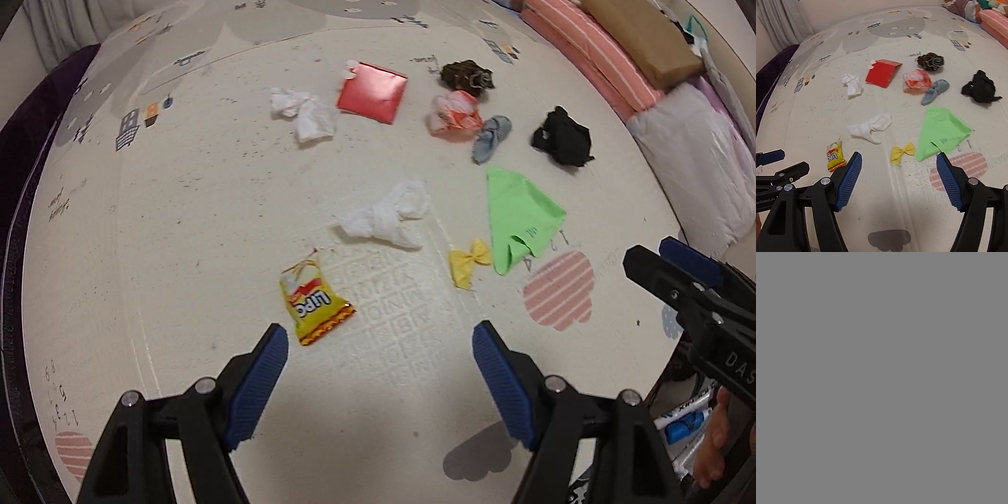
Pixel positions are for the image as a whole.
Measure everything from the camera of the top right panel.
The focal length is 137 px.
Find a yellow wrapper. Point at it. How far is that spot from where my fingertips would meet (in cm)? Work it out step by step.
Where the fingertips would meet: pixel (899, 157), depth ≈ 12.9 cm
Yellow wrapper: pixel (902, 151), depth ≈ 34.2 cm
Forward = object depth - fingertip depth = 34.2 - 12.9 = 21.3 cm
Right of the fingertips ≈ 0.7 cm
Down from the fingertips ≈ 4.4 cm
Distance = sqrt(forward^2 + right^2 + down^2) = sqrt(21.3^2 + 0.7^2 + 4.4^2) = 21.8 cm
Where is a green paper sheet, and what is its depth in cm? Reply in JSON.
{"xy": [940, 133], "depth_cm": 36.0}
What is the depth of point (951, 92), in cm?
42.5
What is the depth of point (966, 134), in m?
0.34
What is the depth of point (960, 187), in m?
0.07
